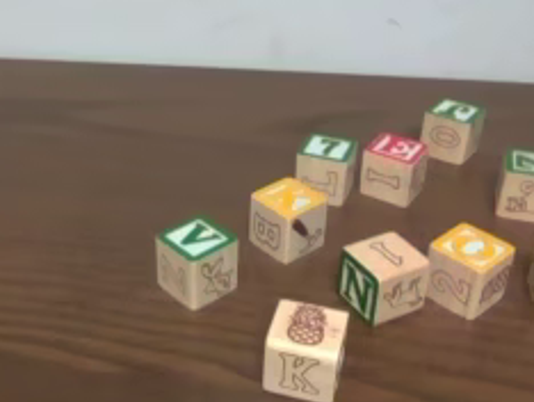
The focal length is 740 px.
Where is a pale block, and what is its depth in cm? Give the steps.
Location: (306, 348)
Edge pixels: (295, 398), (311, 305)
Apparent size = sqrt((311 - 295)^2 + (398 - 305)^2) = 94 px
True size ≈ 3.9 cm
Distance from the camera = focal length * true size / apparent size = 740 * 3.9 / 94 = 30.7 cm
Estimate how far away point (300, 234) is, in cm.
39.0
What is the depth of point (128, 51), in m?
0.635
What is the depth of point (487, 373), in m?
0.325
